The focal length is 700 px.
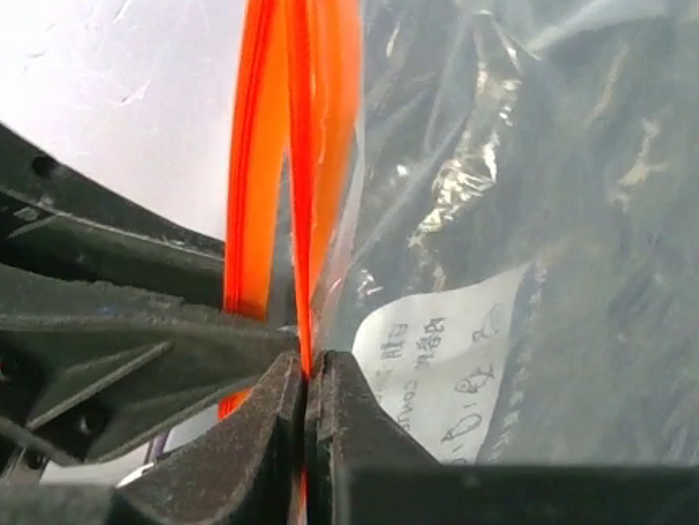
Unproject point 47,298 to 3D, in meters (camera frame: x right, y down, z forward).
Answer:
(-0.069, 0.008, 0.160)

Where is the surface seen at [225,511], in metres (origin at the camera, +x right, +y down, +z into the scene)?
(-0.011, 0.022, 0.061)

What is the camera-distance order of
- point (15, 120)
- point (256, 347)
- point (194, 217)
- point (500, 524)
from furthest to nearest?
point (194, 217), point (15, 120), point (256, 347), point (500, 524)

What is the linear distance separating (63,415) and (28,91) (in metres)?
0.48

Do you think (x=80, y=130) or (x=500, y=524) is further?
(x=80, y=130)

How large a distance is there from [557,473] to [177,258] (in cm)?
15.2

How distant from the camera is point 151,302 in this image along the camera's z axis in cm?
16.7

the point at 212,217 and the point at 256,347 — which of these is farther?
the point at 212,217

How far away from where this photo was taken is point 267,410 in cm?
10.4

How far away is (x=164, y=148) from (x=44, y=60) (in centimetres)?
13.1

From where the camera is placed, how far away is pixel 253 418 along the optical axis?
0.10 meters

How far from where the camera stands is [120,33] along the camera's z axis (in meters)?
0.61

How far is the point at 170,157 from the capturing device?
0.68 m

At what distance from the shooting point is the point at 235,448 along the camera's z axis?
0.293ft

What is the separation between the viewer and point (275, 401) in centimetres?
10.9

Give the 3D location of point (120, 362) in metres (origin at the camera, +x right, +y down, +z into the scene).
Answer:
(-0.056, 0.024, 0.169)

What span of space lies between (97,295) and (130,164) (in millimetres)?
526

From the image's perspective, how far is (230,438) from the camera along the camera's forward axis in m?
0.09

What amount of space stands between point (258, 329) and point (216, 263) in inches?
0.88

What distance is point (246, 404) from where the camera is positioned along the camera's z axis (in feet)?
0.36

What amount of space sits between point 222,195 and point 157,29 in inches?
6.90

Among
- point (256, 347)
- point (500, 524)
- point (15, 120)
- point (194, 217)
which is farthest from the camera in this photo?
point (194, 217)
